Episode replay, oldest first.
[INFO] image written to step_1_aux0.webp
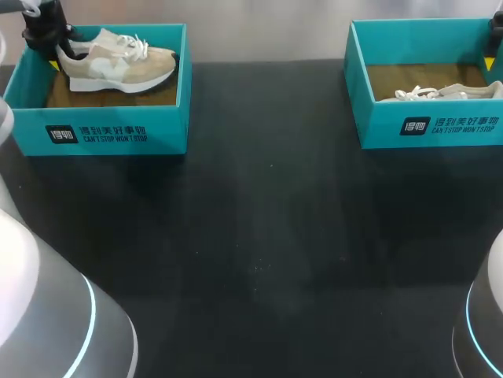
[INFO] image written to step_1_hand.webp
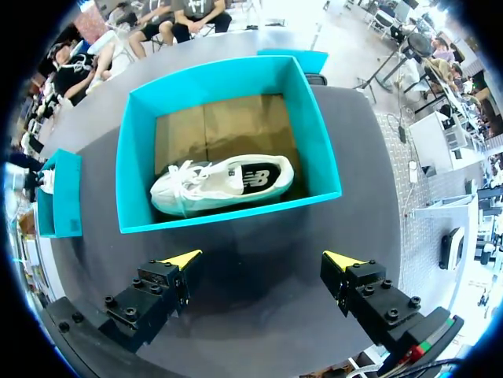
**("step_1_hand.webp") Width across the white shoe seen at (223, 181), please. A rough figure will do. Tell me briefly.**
In reality, the white shoe seen at (223, 181) is 8cm wide.

